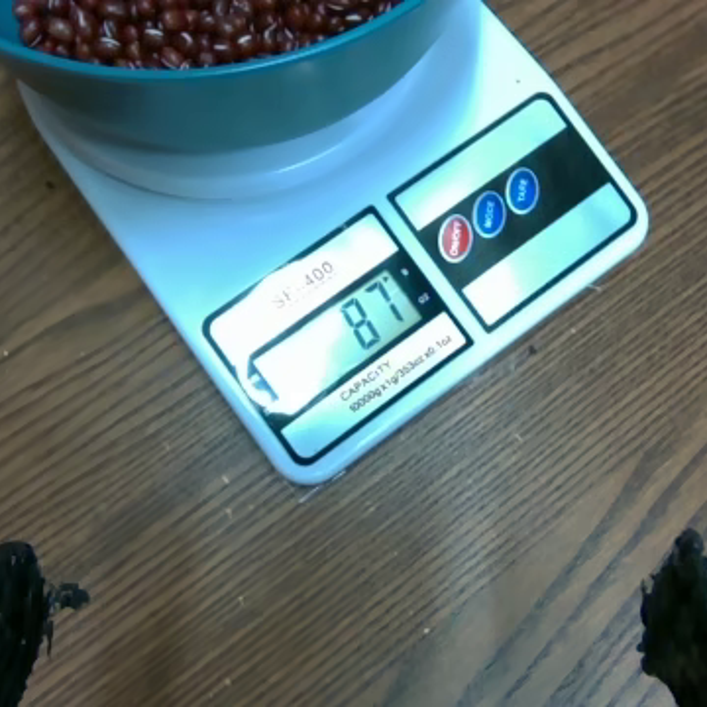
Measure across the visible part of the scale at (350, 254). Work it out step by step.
Actual span ≈ 15.0 cm
Edge pixels: (157, 298), (515, 39)
Span in pixels = √((515 - 157)² + (298 - 39)²) = 442 px
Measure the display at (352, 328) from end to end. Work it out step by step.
Actual span ≈ 5.2 cm
Edge pixels: (269, 388), (403, 292)
Span in pixels = √((403 - 269)² + (388 - 292)²) = 165 px
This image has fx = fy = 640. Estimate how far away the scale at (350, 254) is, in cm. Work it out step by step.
Distance = focal length · actual span / span in pixels = 640 · 15.0 / 442 = 21.7 cm
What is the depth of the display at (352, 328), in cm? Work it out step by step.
Distance = focal length · actual span / span in pixels = 640 · 5.2 / 165 = 20.2 cm
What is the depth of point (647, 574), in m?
0.205
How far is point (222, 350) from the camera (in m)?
0.198
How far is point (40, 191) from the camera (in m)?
0.229
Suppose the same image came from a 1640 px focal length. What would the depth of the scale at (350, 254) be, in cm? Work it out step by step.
Distance = focal length · actual span / span in pixels = 1640 · 15.0 / 442 = 55.7 cm
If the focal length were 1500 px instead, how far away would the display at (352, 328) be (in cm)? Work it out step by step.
Distance = focal length · actual span / span in pixels = 1500 · 5.2 / 165 = 47.3 cm
